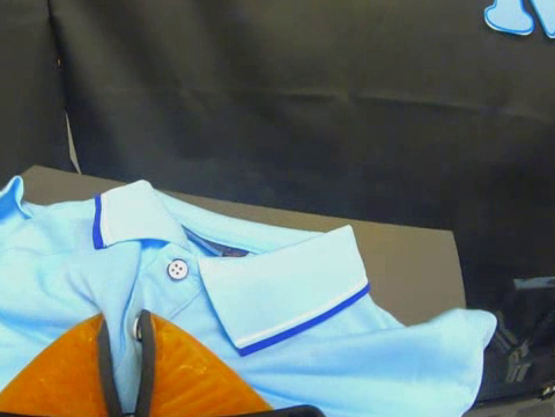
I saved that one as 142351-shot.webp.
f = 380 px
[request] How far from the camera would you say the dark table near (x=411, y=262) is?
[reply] 256 mm
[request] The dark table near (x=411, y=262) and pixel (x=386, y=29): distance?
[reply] 574 mm
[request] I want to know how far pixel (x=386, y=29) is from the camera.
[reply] 633 mm
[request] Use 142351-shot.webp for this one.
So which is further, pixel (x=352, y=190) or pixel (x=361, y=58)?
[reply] pixel (x=352, y=190)
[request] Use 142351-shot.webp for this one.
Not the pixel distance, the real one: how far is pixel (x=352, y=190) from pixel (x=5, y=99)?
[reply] 753 mm
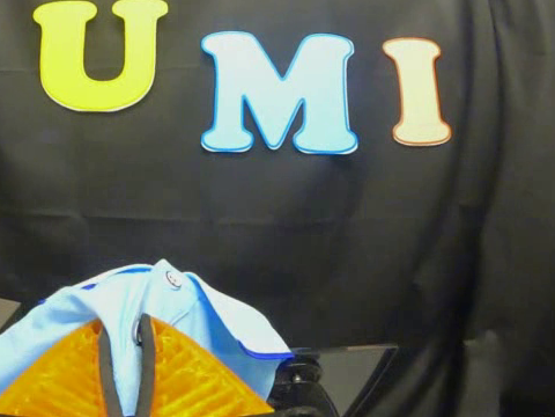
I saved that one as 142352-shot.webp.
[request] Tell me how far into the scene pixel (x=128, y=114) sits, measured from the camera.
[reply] 761 mm
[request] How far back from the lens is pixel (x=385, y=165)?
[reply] 872 mm
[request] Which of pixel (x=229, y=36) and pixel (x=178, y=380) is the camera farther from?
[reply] pixel (x=229, y=36)
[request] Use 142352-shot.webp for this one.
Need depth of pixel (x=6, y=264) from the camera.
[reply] 767 mm
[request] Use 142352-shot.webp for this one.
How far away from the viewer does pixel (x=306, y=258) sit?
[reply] 892 mm
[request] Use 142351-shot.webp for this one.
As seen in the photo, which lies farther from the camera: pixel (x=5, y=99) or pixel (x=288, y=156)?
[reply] pixel (x=288, y=156)
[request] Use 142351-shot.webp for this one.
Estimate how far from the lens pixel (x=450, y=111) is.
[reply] 688 mm
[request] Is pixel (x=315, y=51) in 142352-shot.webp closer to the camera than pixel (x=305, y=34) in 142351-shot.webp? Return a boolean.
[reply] false
